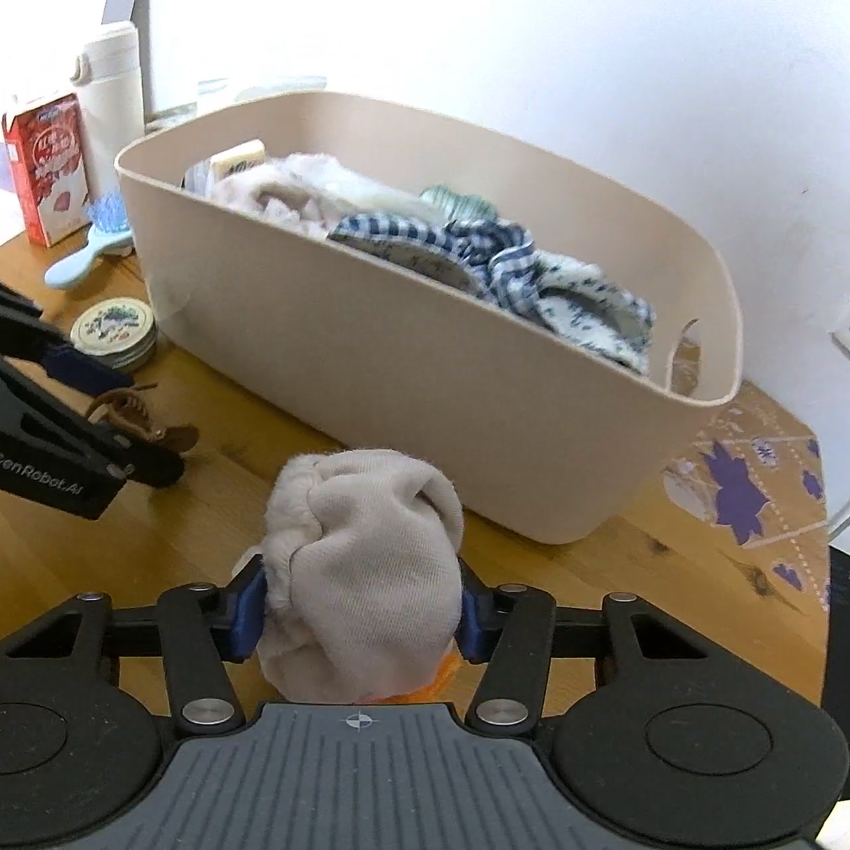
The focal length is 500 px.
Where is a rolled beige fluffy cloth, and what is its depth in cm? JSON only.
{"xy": [369, 571], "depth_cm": 10.6}
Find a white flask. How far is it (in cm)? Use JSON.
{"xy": [115, 97], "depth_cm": 29.0}
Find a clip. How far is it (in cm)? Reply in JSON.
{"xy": [142, 417], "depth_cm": 21.5}
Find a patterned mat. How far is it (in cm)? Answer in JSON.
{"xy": [749, 477], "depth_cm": 27.4}
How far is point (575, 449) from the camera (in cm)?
15.9
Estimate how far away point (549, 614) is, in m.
0.085
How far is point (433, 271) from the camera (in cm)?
15.2
